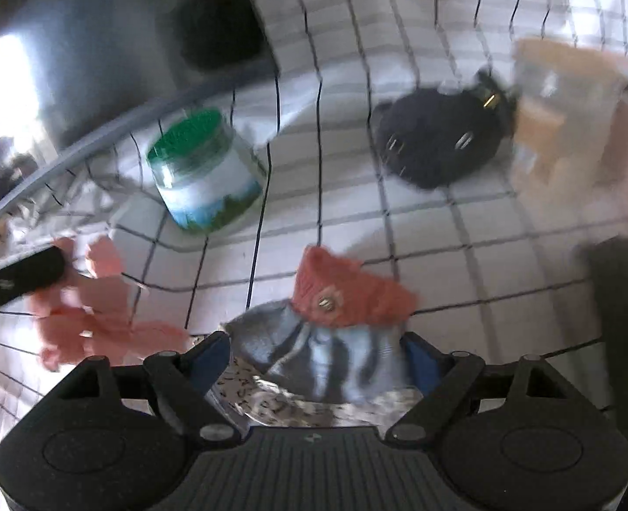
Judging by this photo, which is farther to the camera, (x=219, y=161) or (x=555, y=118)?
(x=219, y=161)

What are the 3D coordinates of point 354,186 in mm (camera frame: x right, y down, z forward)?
(30, -51, 240)

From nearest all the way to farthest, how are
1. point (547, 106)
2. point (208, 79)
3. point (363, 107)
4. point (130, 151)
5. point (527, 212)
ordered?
point (547, 106), point (527, 212), point (208, 79), point (363, 107), point (130, 151)

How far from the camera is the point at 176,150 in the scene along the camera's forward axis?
21.0 cm

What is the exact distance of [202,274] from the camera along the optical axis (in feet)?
0.75

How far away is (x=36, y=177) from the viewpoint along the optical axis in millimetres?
284

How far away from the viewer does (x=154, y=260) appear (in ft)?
0.81

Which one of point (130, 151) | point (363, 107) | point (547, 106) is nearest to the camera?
point (547, 106)

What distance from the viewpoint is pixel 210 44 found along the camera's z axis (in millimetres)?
196

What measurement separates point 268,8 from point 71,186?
0.35 m

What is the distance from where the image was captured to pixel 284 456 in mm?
50

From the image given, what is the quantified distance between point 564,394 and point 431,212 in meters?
0.16

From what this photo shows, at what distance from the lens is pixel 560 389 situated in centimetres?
6.2

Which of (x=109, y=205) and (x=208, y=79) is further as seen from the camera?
(x=109, y=205)

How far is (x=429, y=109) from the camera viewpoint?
17.1cm

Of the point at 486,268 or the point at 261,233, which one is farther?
the point at 261,233

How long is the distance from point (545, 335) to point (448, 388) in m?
0.10

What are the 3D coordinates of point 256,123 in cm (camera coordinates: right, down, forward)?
(-5.5, -12.8, 29.7)

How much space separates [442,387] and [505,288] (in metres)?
0.11

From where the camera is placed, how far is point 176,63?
0.21 meters

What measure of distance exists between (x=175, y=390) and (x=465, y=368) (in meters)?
0.08

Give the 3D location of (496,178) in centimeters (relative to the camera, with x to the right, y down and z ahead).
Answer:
(12.7, -5.4, 20.1)
